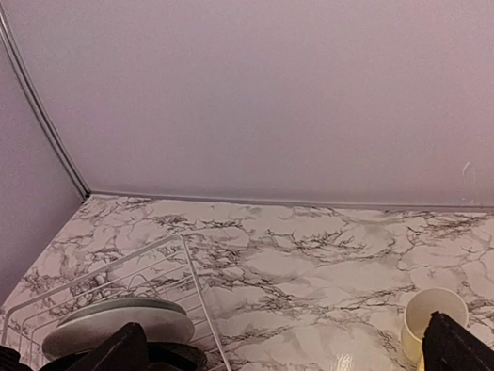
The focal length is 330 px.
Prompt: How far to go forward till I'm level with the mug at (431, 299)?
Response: About 19.7 cm.

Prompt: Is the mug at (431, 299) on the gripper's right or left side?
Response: Going by the photo, right.

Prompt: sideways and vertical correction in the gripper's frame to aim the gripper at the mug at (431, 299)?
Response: It's 19.3 cm right and 20.8 cm down in the gripper's frame.

